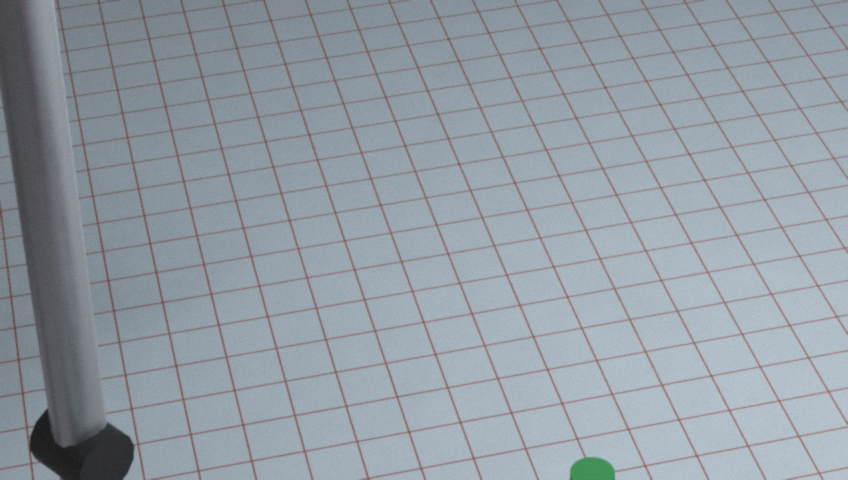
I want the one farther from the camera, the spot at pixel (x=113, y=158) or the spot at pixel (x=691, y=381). the spot at pixel (x=113, y=158)
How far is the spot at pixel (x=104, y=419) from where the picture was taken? ~1.48 meters
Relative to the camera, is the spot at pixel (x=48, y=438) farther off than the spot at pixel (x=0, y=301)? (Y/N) N
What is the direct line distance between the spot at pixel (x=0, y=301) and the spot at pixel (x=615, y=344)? ~0.54 meters
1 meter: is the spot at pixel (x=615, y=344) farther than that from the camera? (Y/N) Y
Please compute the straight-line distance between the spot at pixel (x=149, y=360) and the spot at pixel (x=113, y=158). ~0.30 meters
